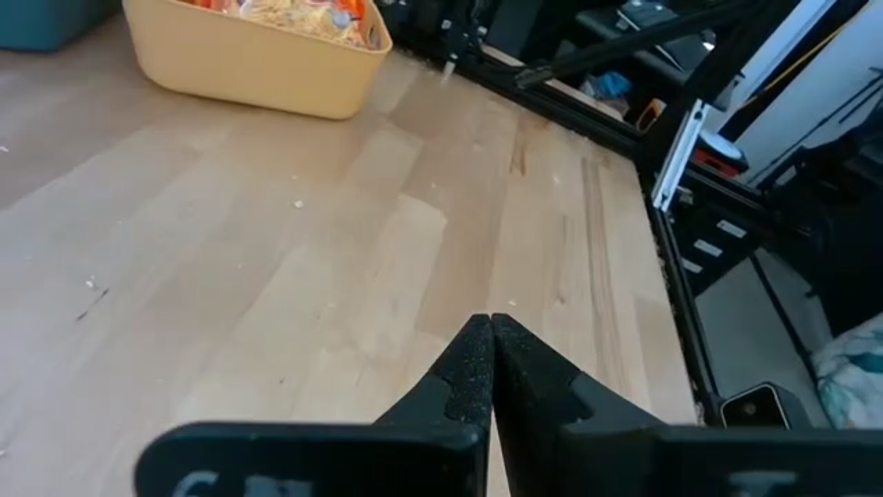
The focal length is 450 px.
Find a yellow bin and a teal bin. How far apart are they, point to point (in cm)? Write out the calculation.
Yellow bin: at (215, 55), depth ≈ 35.2 cm
Teal bin: at (42, 22), depth ≈ 32.2 cm
Gap in the image plane ≈ 11.0 cm
Depth gap = 35.2 - 32.2 = 3.0 cm
Straight-line distance = √(gap in the image plane² + depth gap²) = √(11.0² + 3.0²) = 11.4 cm
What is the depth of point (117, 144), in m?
0.310
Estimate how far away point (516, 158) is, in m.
0.529
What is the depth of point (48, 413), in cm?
19.5
